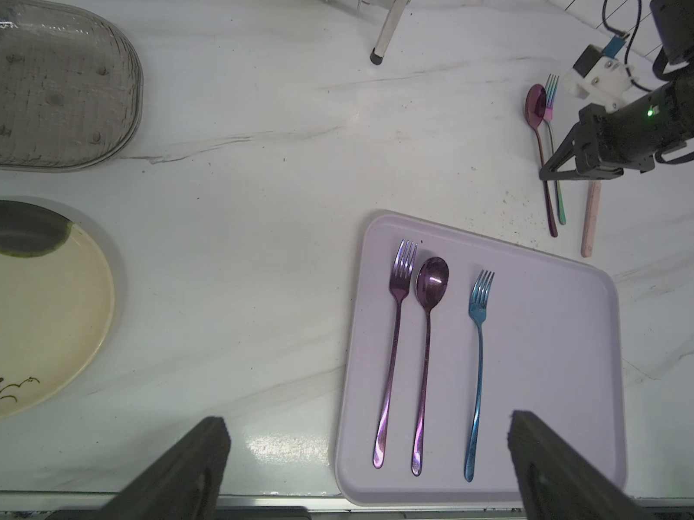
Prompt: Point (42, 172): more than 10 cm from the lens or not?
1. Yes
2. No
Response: 1

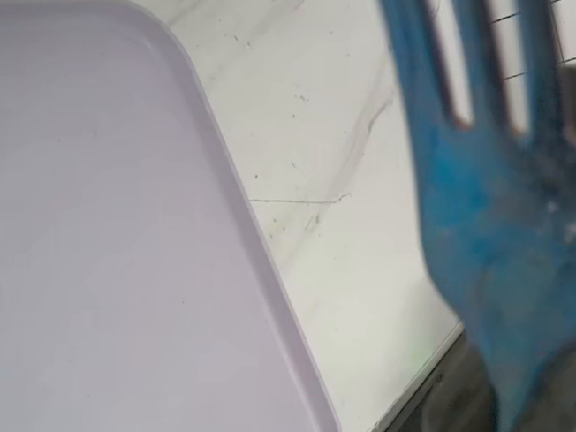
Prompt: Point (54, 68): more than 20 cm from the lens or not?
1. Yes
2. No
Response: 1

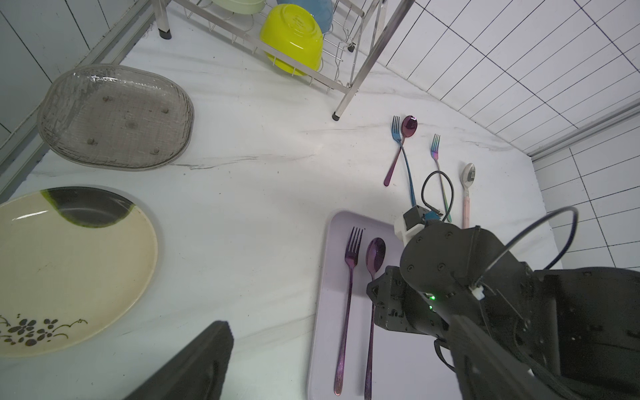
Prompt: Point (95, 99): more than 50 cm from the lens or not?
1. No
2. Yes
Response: 1

